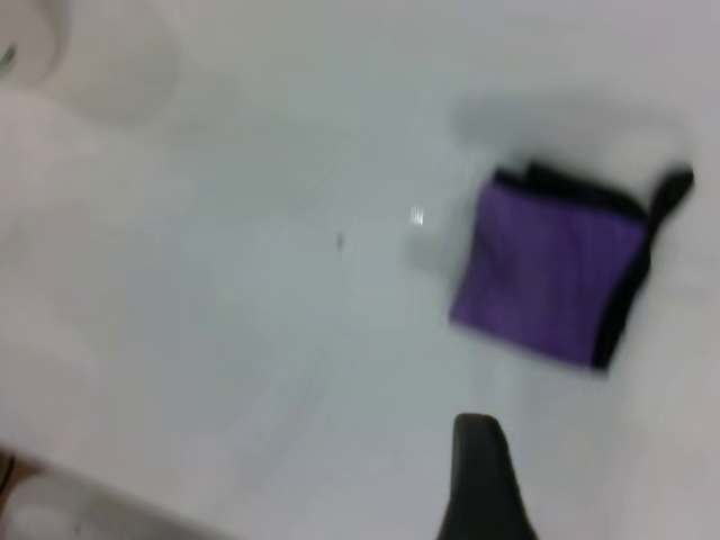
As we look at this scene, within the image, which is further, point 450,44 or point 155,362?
point 155,362

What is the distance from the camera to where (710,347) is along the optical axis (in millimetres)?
442

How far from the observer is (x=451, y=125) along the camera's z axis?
0.440 metres

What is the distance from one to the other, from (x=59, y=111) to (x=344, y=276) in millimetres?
225

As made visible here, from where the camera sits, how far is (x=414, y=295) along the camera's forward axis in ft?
1.509

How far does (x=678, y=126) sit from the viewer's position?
1.390ft

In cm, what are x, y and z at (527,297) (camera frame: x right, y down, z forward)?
(11.1, 1.4, 43.9)

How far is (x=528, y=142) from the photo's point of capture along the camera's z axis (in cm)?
43.6

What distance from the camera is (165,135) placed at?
46.4 centimetres

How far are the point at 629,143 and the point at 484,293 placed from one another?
0.128m

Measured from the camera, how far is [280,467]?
49.1 cm

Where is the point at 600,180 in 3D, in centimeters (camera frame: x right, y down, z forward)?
(15.5, -6.0, 43.3)

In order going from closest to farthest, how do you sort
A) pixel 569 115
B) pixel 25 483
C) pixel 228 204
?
pixel 569 115 → pixel 228 204 → pixel 25 483

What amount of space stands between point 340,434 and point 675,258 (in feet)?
0.820

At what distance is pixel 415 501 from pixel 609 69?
31.2 centimetres

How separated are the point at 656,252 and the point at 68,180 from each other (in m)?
0.395

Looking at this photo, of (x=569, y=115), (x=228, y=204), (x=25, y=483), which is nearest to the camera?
(x=569, y=115)

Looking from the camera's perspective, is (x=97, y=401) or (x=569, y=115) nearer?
(x=569, y=115)

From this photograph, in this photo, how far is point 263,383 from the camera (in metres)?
0.483

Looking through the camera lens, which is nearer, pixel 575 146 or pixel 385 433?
pixel 575 146

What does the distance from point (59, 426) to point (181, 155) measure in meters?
0.221

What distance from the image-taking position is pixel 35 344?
0.500 metres

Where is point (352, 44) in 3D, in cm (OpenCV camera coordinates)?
(-0.1, -14.8, 44.0)
